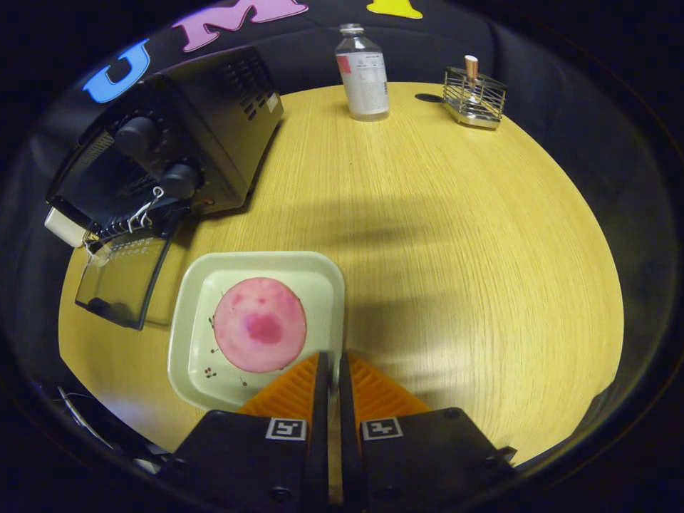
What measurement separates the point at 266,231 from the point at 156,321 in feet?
0.559

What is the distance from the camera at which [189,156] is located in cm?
13.9

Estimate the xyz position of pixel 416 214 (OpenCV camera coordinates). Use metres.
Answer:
(0.064, -0.041, 0.191)

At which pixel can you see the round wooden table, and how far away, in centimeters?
(454,236), 17.6 centimeters

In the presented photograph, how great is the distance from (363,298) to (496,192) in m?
0.182

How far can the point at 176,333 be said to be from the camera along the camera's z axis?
0.511 ft

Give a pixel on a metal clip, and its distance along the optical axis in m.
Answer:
(144, 209), 0.177 m

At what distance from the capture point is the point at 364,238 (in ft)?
0.618

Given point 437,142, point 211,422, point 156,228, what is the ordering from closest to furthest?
point 211,422
point 156,228
point 437,142

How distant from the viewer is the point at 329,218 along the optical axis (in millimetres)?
204

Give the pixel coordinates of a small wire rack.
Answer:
(474, 97)

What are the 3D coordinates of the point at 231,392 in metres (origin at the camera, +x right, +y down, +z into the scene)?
(-0.087, 0.124, 0.140)

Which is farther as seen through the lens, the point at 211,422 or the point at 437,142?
the point at 437,142

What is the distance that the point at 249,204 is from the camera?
0.231 meters

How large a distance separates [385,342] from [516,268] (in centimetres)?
12.8

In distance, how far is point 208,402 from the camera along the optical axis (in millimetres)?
127

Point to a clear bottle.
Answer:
(362, 75)

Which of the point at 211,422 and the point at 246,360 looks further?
the point at 246,360

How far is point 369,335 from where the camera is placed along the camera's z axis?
152 millimetres

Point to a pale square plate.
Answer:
[192, 357]

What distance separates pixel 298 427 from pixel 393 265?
0.459 feet

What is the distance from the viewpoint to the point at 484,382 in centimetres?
11.9

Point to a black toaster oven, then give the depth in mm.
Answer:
[205, 135], 136 mm
